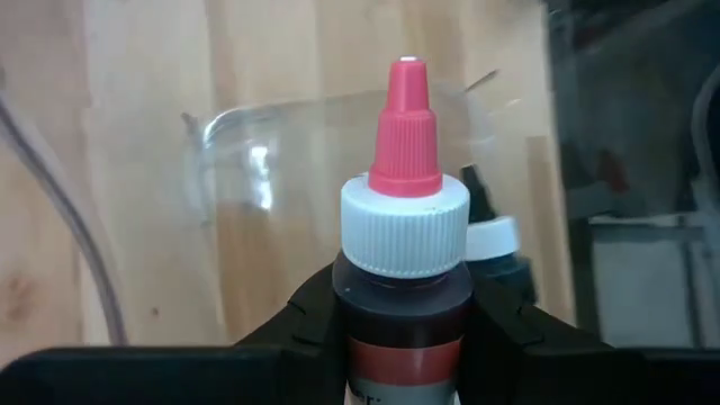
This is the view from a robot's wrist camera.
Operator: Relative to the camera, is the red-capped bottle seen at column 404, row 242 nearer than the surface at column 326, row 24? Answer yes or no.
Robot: yes
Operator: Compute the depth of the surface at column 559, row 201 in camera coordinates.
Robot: roughly 19.5 cm
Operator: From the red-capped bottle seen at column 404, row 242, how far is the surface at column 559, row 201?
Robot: roughly 15.9 cm
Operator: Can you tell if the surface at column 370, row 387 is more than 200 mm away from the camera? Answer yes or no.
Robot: no
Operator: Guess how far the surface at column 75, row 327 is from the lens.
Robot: roughly 11.6 cm
